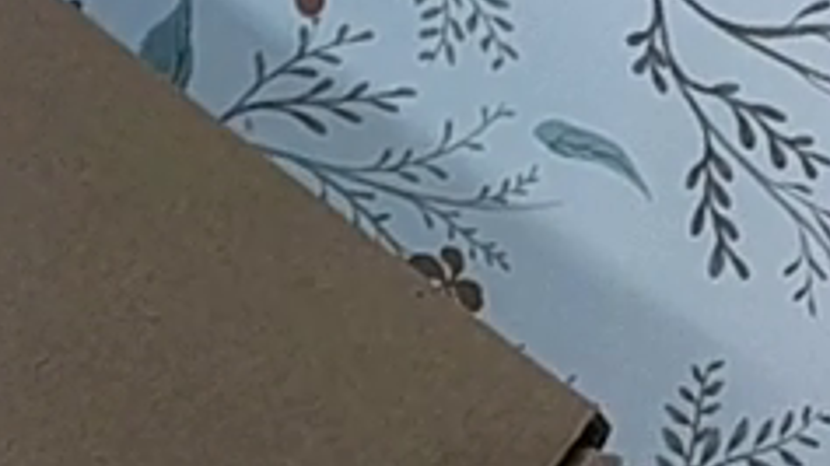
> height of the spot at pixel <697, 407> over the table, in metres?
0.000
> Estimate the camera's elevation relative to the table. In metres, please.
0.210
